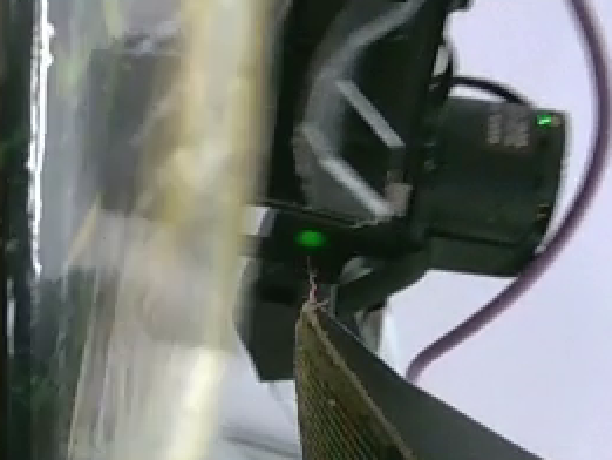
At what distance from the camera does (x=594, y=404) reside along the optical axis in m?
0.846

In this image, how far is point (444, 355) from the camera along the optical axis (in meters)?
0.837

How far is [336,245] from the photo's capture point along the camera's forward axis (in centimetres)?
38.5

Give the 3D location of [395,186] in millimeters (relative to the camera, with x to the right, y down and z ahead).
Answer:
(27, -14, 297)

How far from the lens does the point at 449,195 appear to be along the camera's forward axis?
36.6cm

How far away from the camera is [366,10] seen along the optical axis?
26.5 centimetres

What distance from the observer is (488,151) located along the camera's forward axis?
1.188ft

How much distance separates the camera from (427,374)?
2.790 feet

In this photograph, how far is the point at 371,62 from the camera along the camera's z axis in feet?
0.951

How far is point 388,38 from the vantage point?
0.953ft
